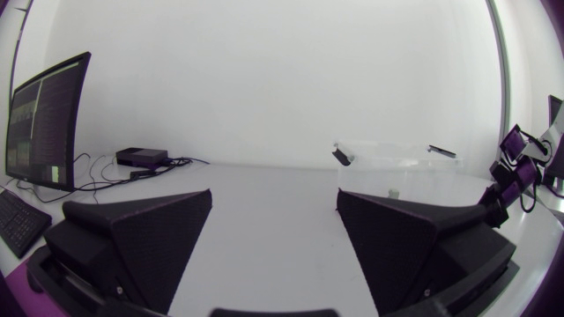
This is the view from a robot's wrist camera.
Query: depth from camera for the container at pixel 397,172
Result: 29.4 cm
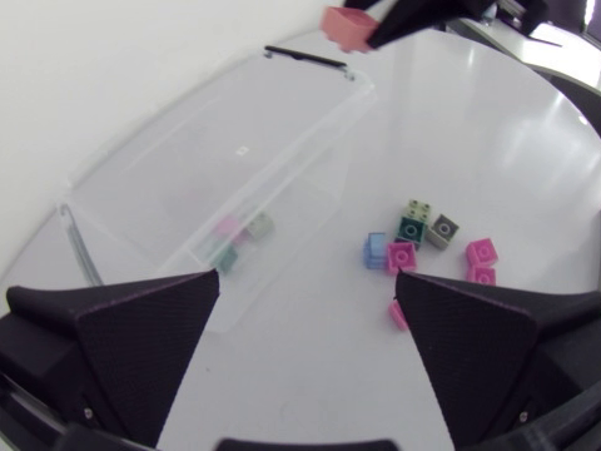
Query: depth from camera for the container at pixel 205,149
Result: 32.7 cm
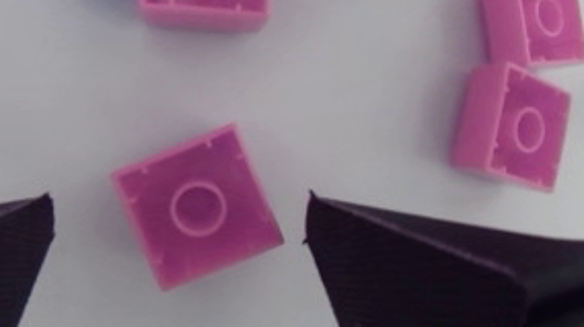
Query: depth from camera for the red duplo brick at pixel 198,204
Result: 11.2 cm
